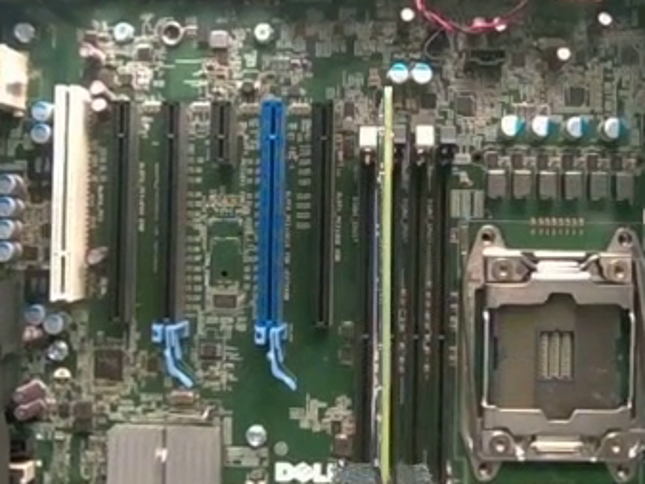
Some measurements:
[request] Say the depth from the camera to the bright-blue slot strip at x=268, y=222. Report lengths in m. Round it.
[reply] About 0.30 m.
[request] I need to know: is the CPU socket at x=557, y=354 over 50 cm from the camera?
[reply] Nope.
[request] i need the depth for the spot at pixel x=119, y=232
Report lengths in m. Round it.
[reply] About 0.30 m.
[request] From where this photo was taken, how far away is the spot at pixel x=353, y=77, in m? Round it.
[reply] About 0.31 m.
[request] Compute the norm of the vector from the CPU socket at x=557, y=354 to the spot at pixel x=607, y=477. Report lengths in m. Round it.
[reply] About 0.05 m.
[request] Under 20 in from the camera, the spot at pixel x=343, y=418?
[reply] Yep.
